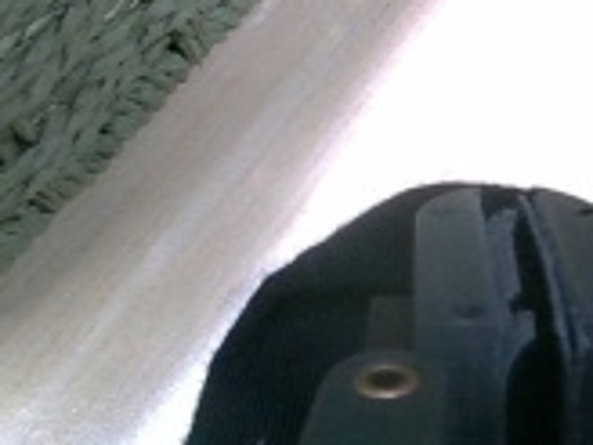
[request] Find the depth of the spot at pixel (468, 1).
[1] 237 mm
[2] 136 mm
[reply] 2
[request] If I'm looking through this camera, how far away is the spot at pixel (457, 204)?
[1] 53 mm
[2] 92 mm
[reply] 2
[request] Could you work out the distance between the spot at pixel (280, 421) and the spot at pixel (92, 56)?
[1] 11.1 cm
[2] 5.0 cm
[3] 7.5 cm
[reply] 2
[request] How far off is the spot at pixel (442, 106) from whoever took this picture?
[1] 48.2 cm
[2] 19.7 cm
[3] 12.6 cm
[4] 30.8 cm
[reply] 3
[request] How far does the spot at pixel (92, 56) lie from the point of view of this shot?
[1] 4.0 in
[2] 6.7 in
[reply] 1
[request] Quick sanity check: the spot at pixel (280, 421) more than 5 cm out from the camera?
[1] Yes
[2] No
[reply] 1
